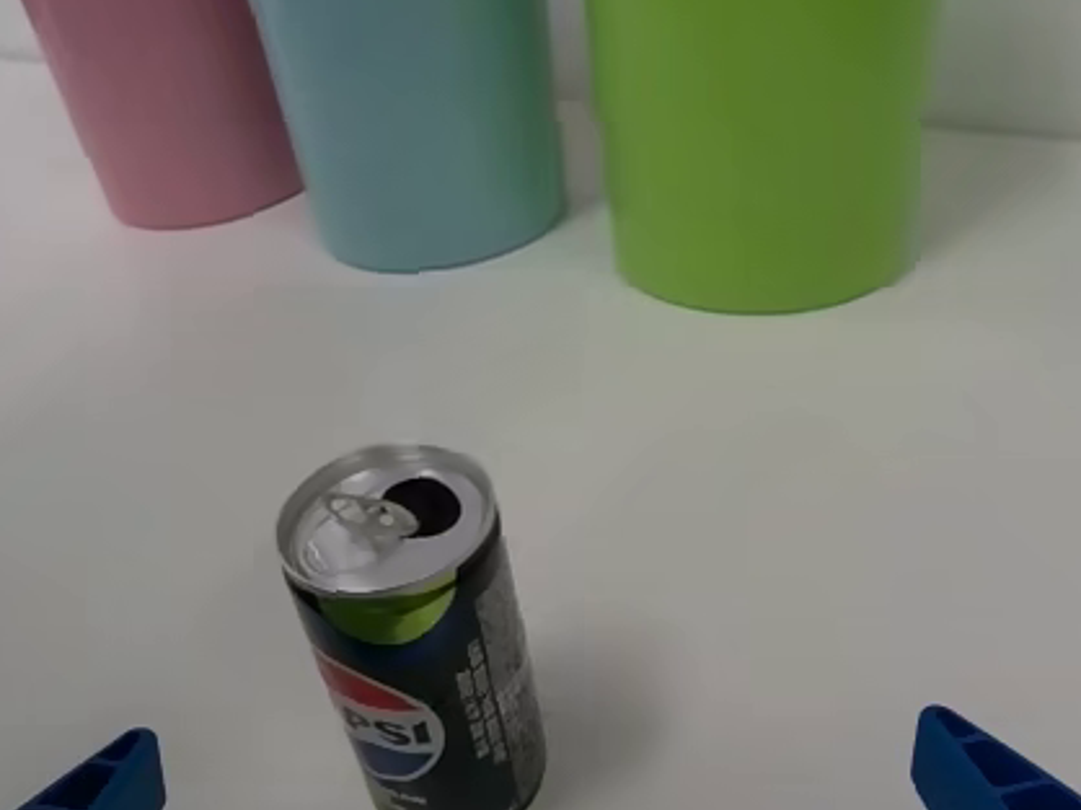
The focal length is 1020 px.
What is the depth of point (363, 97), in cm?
49.4
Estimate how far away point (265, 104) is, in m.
0.608
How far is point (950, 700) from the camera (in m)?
0.295
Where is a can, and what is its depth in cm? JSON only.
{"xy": [407, 593], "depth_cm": 21.8}
